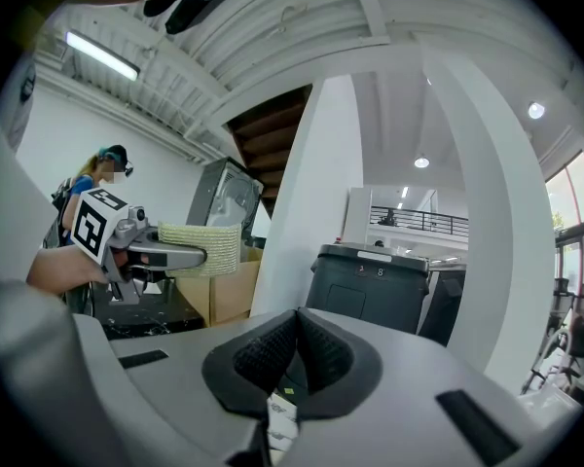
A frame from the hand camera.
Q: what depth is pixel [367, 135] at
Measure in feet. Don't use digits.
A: twelve feet
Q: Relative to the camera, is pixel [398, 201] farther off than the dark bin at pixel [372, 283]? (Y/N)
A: Y
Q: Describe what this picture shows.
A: A fisheye view from a gripper with black fingers shows a white-walled indoor space with a dark lidded bin, a cardboard box, a person wearing a cap, and another gripper device on the left holding a pale yellowish textured item.
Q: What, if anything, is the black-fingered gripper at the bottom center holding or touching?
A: It does not appear to be holding anything.
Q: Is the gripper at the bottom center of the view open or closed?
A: Closed, or nearly so
